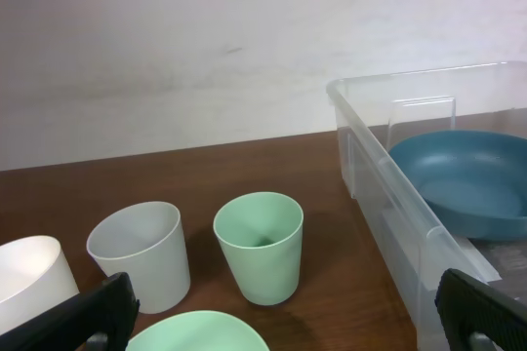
Input: What forward distance along the tool axis separates the fingertips from the mint-green cup (centimeters)? Leave out the unit.
Output: 19.2
Input: In image terms, is the mint-green cup left of the end effector? Yes or no?
Output: Yes
